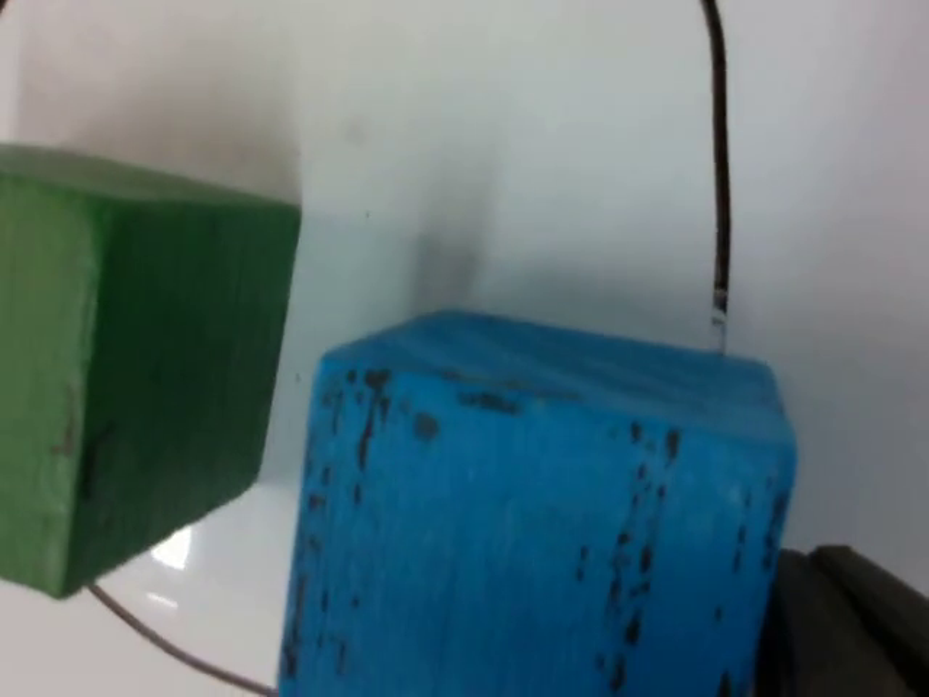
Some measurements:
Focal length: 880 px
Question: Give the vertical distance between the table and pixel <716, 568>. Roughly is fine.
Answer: 5 centimeters.

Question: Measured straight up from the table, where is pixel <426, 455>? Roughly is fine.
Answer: 5 centimeters.

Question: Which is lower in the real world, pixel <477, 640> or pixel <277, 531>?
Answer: Pixel <277, 531>.

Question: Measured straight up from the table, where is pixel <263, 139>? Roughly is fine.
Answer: 0 centimeters.

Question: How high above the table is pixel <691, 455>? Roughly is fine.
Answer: 5 centimeters.

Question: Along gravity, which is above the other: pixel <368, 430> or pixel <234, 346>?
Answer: Pixel <368, 430>.

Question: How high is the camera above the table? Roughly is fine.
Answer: 14 centimeters.

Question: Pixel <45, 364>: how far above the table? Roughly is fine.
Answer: 5 centimeters.

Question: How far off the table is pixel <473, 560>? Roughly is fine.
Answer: 5 centimeters.

